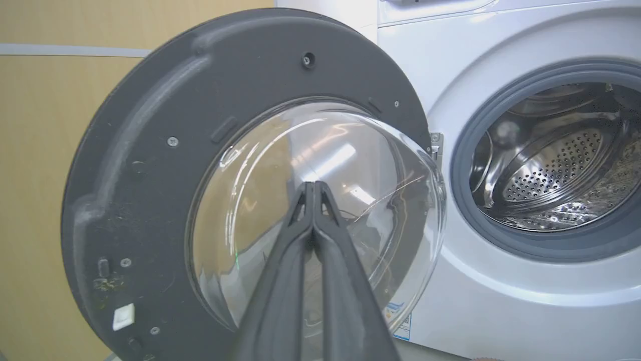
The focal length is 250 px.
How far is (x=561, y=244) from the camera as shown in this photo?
0.412m

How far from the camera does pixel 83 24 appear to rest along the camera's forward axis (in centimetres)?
41.5

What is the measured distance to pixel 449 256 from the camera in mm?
484

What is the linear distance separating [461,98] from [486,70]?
0.051 meters

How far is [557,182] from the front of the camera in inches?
24.66

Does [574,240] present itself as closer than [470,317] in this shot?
Yes

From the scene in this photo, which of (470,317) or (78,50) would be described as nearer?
(78,50)

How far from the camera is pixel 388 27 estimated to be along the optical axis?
0.392 meters

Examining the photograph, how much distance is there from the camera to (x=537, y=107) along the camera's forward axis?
60.7cm

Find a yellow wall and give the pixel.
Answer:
(40, 150)

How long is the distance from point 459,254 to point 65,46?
831 millimetres

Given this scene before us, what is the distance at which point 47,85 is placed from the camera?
39.1 centimetres

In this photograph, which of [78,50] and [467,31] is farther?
[78,50]

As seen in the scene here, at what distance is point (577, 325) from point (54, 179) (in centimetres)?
99.4

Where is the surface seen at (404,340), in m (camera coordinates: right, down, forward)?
(0.221, 0.419, 0.611)

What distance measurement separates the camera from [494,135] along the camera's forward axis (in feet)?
2.277

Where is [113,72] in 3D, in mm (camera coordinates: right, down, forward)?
(-408, -207, 471)

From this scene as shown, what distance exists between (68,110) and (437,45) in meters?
0.647
